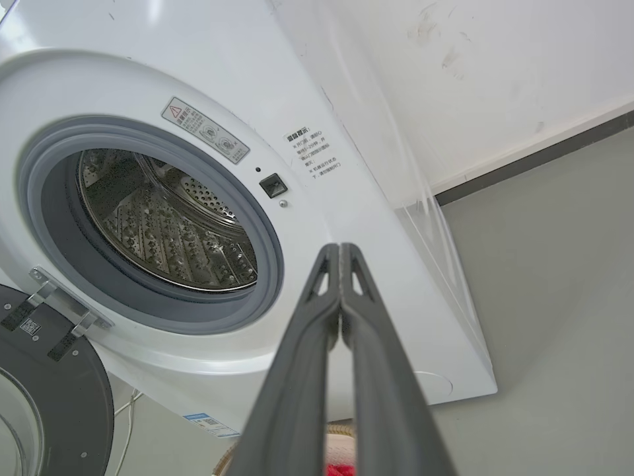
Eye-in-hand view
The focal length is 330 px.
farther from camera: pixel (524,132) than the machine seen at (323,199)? yes
